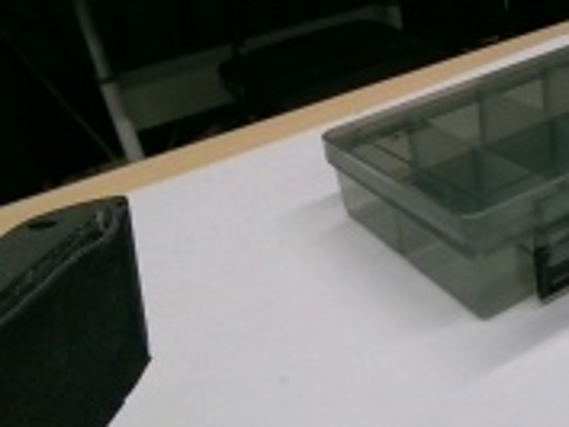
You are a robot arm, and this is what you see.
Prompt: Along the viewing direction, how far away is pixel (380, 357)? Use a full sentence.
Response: The depth of pixel (380, 357) is 0.9 feet.

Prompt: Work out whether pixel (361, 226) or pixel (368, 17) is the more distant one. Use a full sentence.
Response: For pixel (361, 226) versus pixel (368, 17), the deeper object is pixel (368, 17).

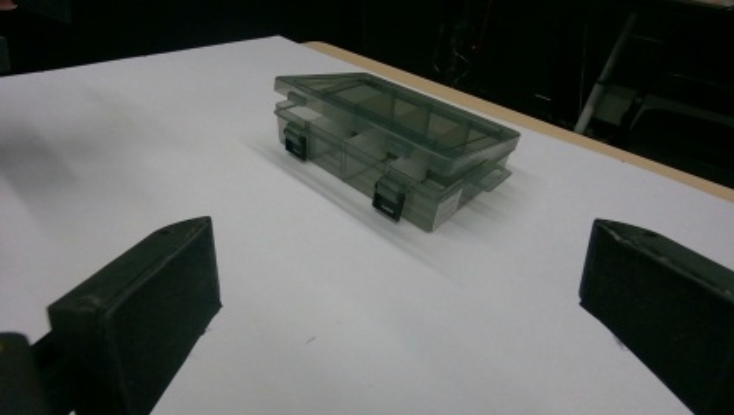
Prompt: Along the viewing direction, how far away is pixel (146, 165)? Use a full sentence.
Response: The depth of pixel (146, 165) is 1.1 feet.

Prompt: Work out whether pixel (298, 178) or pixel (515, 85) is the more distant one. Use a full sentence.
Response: For pixel (298, 178) versus pixel (515, 85), the deeper object is pixel (515, 85).

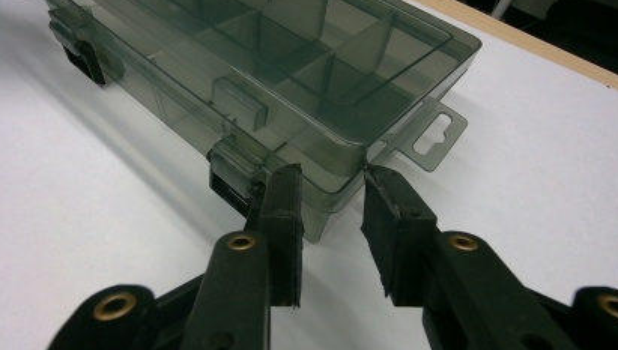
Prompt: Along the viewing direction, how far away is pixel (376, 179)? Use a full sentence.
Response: The depth of pixel (376, 179) is 0.3 feet.

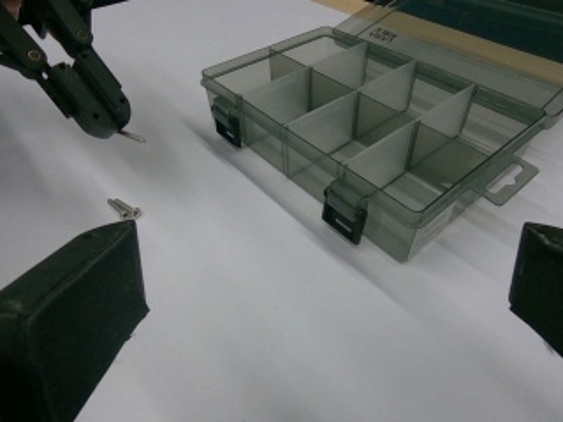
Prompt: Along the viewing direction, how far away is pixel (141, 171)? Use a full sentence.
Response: The depth of pixel (141, 171) is 0.9 feet.

